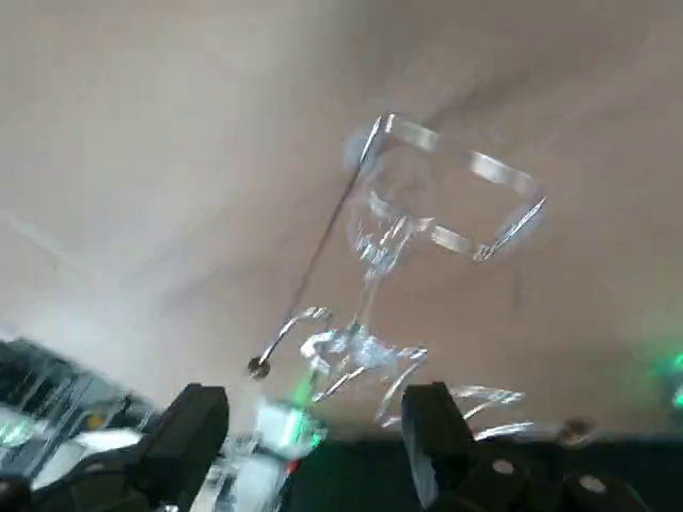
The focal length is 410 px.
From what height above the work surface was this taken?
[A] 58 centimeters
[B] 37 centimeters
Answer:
[B]
